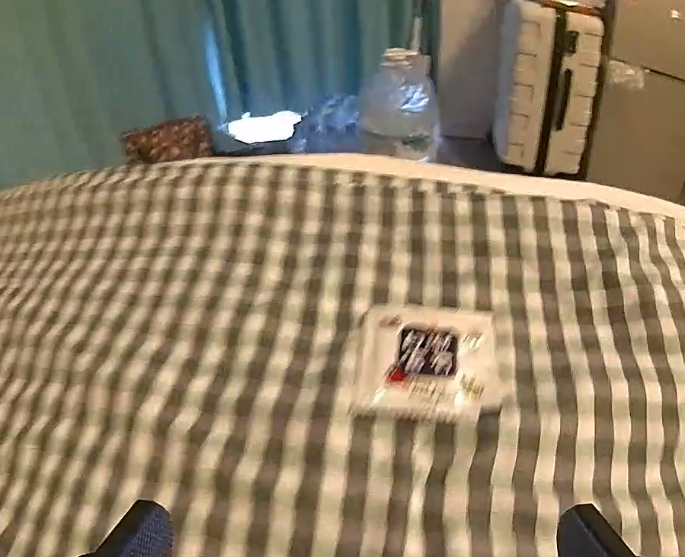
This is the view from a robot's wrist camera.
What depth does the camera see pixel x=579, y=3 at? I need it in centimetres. 111.0 cm.
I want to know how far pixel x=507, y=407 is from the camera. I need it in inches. 7.4 in.
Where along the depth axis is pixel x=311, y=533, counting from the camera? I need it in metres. 0.156 m.
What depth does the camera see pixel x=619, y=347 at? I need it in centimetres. 20.3 cm.
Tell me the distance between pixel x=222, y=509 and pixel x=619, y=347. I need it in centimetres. 20.0 cm.
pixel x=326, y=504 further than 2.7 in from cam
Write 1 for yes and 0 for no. 1
